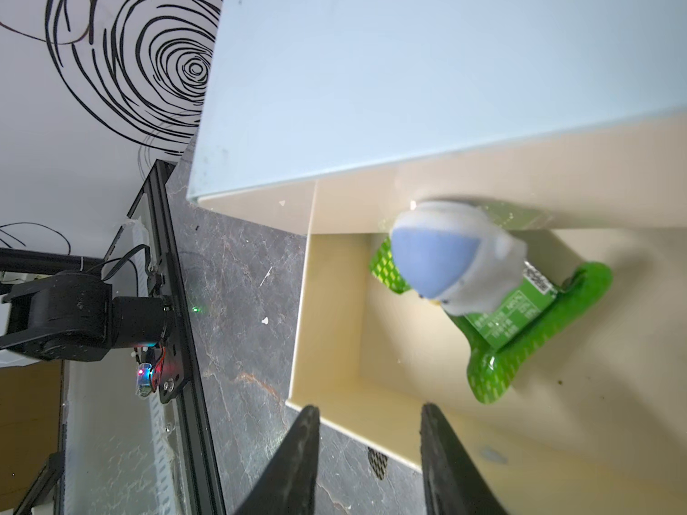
**Were the two exactly the same model, which would appear bigger in this gripper's view, the bluish knob at (449, 257) or the green cookie at (530, 334)?
Options: the bluish knob | the green cookie**
the bluish knob

**If a second camera were placed far out along the first camera's view direction, facing back at it, which object would it see as more distant, the bluish knob at (449, 257) or the green cookie at (530, 334)?
Options: the bluish knob | the green cookie**
the bluish knob

